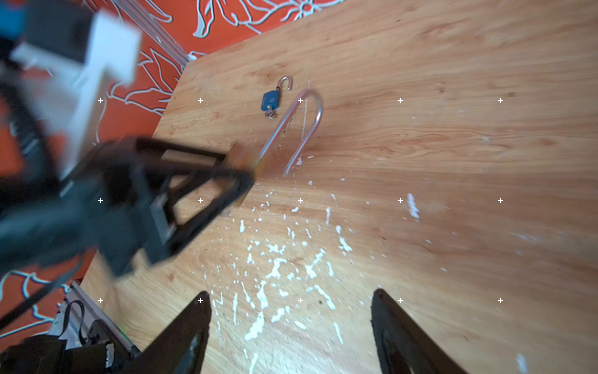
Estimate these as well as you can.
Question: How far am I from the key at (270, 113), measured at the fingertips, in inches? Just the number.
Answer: 14.7

